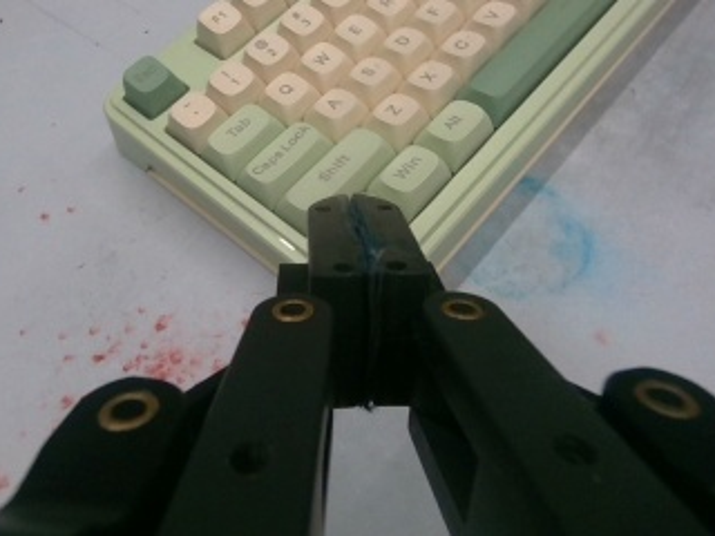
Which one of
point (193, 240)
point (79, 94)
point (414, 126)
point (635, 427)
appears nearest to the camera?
point (635, 427)

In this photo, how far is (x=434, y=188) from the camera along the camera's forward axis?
155 mm

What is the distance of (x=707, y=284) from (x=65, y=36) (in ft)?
1.05

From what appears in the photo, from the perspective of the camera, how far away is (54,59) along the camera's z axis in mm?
251

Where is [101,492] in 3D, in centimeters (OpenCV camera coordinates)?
(-2.7, 2.4, 4.9)

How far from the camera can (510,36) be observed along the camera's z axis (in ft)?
0.59

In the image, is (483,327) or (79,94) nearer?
(483,327)

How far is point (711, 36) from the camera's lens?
0.20m

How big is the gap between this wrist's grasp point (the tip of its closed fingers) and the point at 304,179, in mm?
54

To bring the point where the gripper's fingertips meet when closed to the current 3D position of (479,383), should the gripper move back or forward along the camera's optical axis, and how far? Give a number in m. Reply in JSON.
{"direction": "back", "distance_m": 0.044}

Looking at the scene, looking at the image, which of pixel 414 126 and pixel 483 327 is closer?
pixel 483 327

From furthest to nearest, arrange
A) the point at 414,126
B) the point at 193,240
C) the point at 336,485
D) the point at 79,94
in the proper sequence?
the point at 79,94 → the point at 193,240 → the point at 414,126 → the point at 336,485

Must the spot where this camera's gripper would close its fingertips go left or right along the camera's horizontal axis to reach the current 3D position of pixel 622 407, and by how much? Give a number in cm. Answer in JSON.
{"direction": "right", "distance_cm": 3.6}

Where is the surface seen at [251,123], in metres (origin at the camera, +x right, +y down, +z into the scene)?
(-0.037, -0.050, 0.166)

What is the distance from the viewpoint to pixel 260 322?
0.247 feet

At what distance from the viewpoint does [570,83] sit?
0.17 meters

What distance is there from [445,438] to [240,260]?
0.391 ft

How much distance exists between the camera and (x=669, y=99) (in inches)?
7.49

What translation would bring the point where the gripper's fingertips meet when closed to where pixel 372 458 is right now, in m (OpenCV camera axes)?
(0.007, 0.060, 0.033)

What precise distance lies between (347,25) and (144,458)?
175 mm

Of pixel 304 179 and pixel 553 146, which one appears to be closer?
pixel 304 179

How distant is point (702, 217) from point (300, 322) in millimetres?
154

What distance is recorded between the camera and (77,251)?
0.617 ft

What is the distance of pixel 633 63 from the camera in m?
0.20

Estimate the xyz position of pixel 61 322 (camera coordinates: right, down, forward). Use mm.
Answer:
(-111, 20, 173)

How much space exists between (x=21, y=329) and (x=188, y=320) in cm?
6.7

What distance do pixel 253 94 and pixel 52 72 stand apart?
14.9cm
